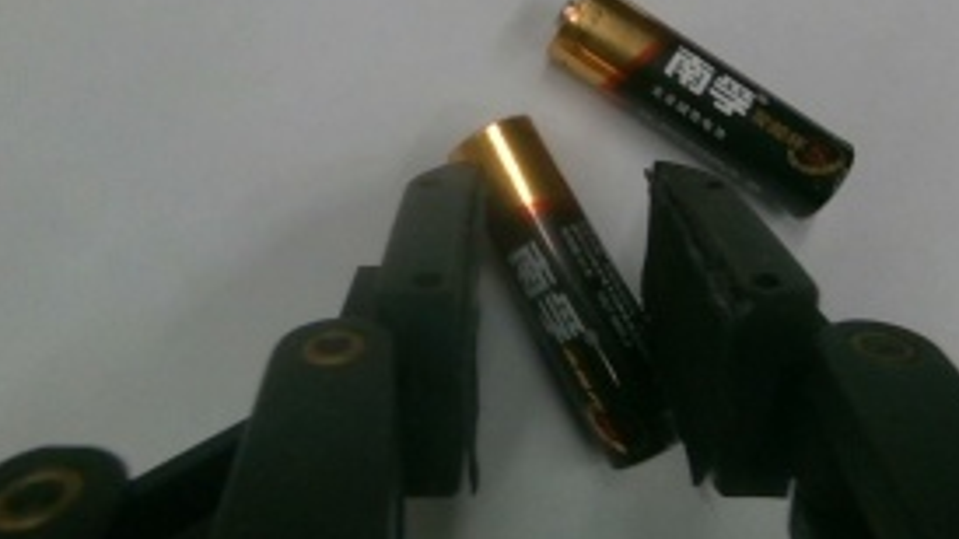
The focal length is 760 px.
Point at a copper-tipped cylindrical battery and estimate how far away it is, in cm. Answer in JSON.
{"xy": [579, 306], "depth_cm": 9.2}
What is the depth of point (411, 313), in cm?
7.0
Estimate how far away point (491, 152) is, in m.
0.101
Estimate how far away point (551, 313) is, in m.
0.102
